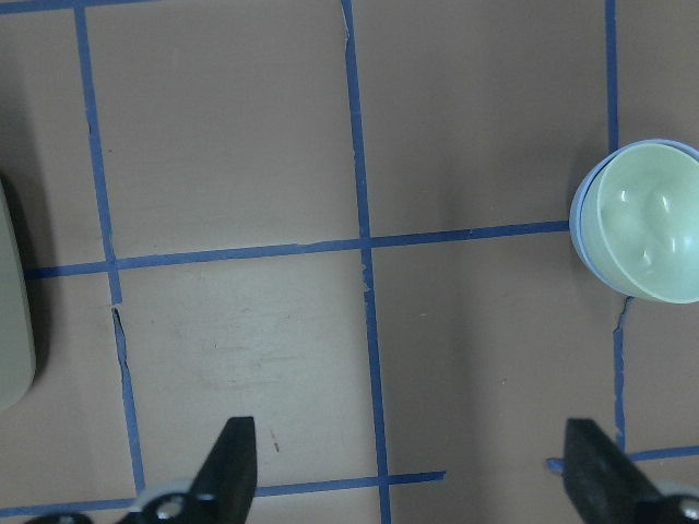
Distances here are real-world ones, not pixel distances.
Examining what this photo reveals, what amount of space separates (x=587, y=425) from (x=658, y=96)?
452 mm

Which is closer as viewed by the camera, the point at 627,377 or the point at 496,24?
the point at 496,24

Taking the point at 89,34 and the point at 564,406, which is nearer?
the point at 89,34

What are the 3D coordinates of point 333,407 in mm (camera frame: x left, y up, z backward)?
(19, -143, -505)

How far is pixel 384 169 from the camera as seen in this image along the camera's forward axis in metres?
0.48

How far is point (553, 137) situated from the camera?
1.575ft

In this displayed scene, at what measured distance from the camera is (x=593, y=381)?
0.51m

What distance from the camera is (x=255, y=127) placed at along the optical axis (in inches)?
18.75

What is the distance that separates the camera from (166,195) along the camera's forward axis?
1.582 feet

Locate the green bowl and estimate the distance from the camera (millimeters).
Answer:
[650, 224], 472 millimeters

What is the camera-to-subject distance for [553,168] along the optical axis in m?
0.48

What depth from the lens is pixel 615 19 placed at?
18.46 inches

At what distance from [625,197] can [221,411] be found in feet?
1.44

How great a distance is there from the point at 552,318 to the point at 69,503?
0.52m

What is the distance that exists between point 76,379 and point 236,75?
0.33 m

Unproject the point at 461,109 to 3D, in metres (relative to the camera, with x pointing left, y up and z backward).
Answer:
(-0.103, 0.145, -0.476)

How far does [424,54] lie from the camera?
0.47 meters
